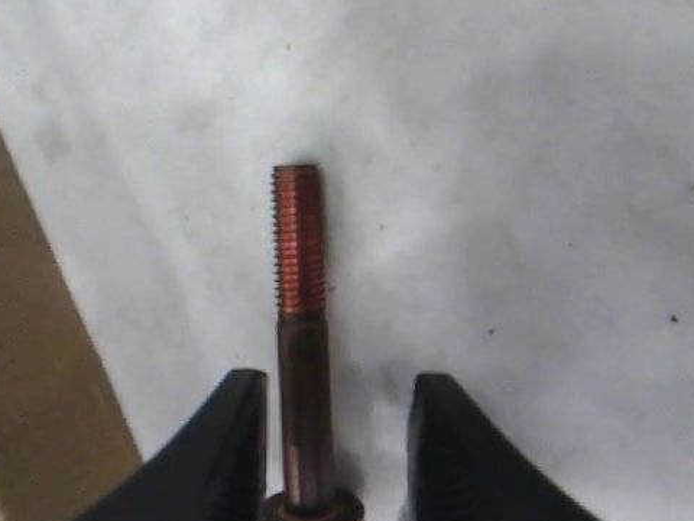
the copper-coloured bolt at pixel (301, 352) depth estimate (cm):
13.0
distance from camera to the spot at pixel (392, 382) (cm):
13.4
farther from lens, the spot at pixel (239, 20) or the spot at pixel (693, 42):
spot at pixel (239, 20)
